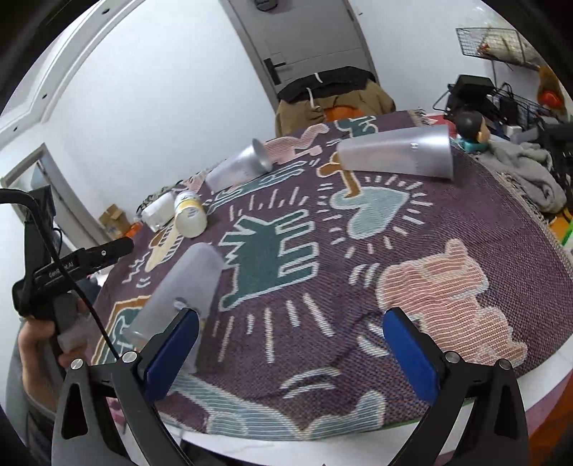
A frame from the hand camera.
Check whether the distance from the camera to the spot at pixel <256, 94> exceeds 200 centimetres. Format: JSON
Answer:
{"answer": false}
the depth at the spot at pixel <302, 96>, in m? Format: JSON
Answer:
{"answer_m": 0.899}
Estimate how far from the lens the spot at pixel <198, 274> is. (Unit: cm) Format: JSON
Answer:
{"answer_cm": 24.5}
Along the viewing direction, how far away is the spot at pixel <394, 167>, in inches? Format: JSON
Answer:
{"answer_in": 11.5}
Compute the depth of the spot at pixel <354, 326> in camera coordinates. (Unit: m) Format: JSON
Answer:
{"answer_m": 0.179}
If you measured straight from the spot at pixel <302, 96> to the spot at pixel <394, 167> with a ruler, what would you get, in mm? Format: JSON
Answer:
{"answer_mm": 868}
